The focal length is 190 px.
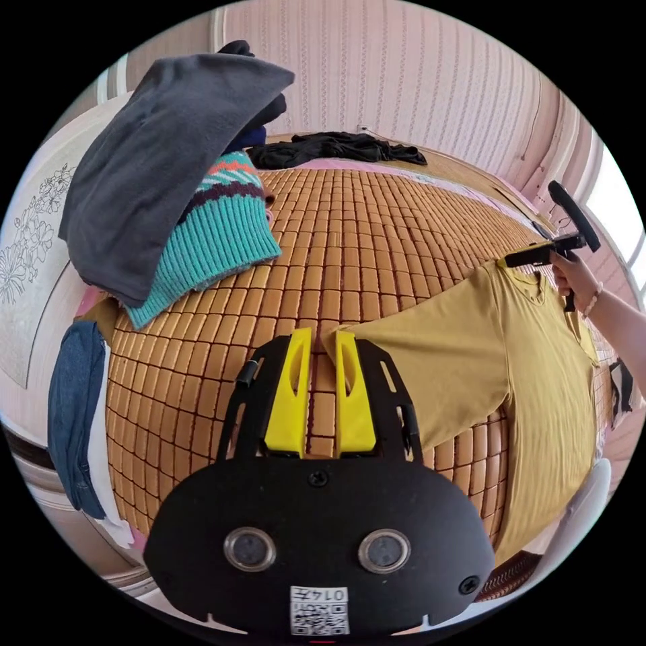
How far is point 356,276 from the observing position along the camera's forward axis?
9.36 inches

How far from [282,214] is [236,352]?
269mm

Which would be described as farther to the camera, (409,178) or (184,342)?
(409,178)

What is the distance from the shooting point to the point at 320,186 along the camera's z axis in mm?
380

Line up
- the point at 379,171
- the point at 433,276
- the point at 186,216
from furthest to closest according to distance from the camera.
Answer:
the point at 379,171 → the point at 433,276 → the point at 186,216

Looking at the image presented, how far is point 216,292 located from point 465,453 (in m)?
0.358

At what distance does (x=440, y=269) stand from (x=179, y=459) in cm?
42.0

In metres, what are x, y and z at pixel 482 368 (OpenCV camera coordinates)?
(0.192, 0.048, 0.182)

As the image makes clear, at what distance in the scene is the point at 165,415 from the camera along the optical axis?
15.5cm

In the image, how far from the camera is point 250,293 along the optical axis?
0.747 feet

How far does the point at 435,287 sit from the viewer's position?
0.772ft

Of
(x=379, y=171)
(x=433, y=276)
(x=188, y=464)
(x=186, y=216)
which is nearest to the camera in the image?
(x=188, y=464)

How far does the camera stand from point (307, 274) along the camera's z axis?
241mm

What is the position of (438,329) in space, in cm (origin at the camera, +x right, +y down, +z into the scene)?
(13.8, 0.0, 20.7)

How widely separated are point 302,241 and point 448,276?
231mm

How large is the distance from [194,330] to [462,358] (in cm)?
32.9

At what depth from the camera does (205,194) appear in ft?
0.544

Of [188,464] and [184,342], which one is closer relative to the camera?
[188,464]

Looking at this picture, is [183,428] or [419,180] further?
[419,180]

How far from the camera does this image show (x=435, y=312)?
0.217 meters

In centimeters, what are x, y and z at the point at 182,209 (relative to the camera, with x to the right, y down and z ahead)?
(-15.3, -12.8, 14.2)

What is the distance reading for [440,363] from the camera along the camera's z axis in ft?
0.616
